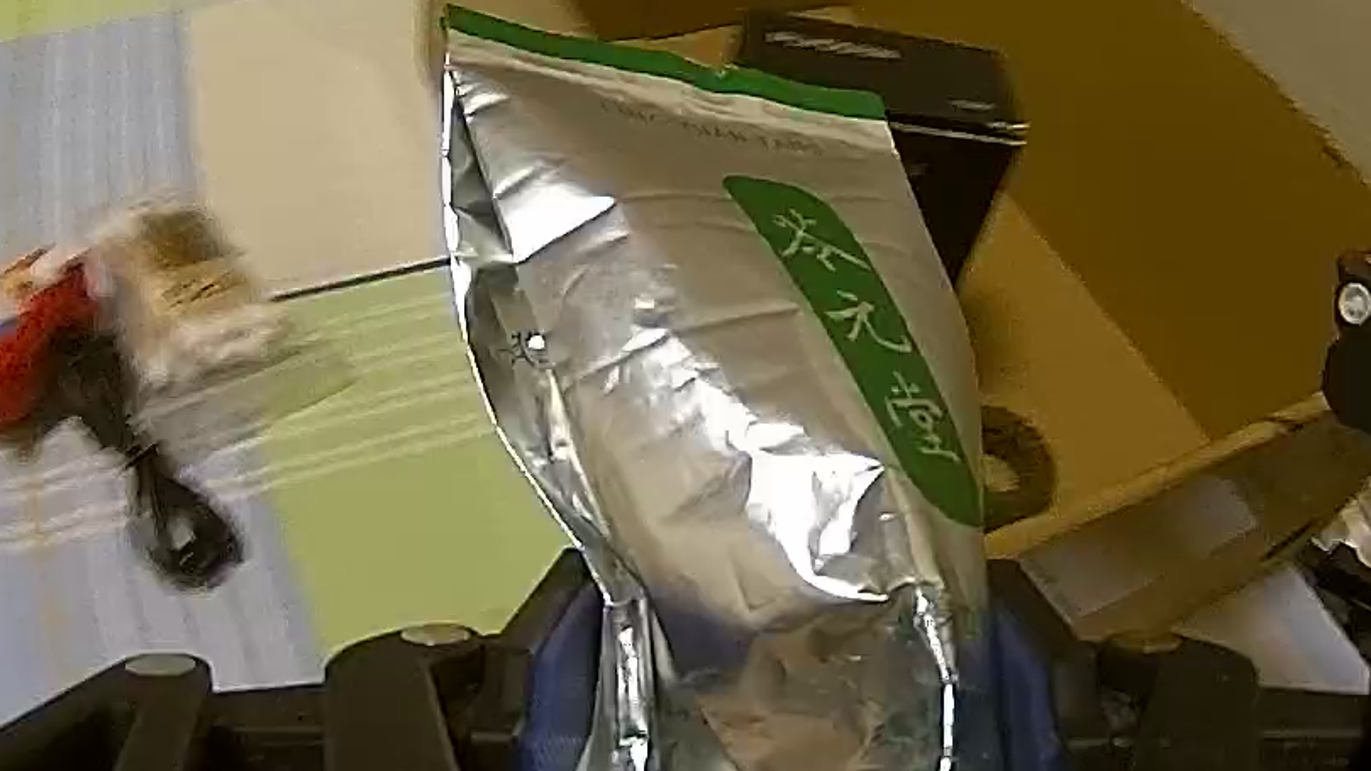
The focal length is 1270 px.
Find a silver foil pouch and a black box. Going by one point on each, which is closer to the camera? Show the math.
Silver foil pouch: at (712, 324), depth ≈ 14.5 cm
Black box: at (948, 102), depth ≈ 35.2 cm
Compare the depths: 14.5 < 35.2
Closer: silver foil pouch
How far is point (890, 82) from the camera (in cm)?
35.4
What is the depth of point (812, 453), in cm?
13.6
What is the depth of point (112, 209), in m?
0.425
